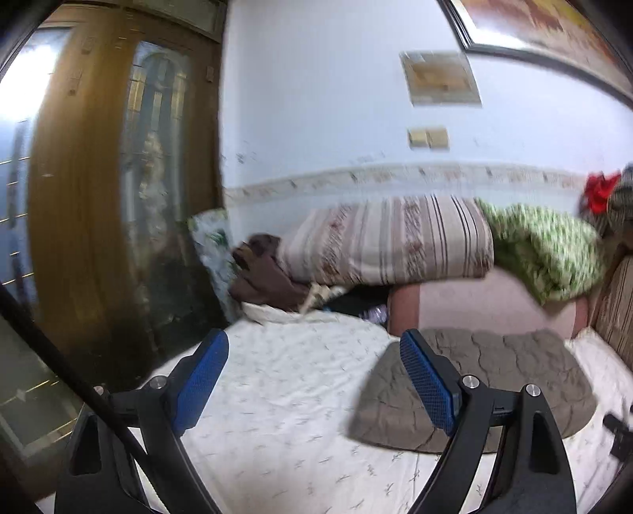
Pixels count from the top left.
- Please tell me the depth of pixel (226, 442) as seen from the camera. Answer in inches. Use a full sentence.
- Pixel (226, 442) is at a depth of 14 in.
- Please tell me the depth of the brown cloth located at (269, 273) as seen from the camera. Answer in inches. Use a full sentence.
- The brown cloth located at (269, 273) is at a depth of 35 in.
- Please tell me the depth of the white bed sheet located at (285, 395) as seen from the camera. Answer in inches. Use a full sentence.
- The white bed sheet located at (285, 395) is at a depth of 19 in.
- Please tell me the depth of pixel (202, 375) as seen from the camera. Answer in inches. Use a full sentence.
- Pixel (202, 375) is at a depth of 3 in.
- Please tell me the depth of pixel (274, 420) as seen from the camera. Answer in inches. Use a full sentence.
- Pixel (274, 420) is at a depth of 16 in.
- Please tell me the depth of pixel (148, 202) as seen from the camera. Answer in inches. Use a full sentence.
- Pixel (148, 202) is at a depth of 33 in.
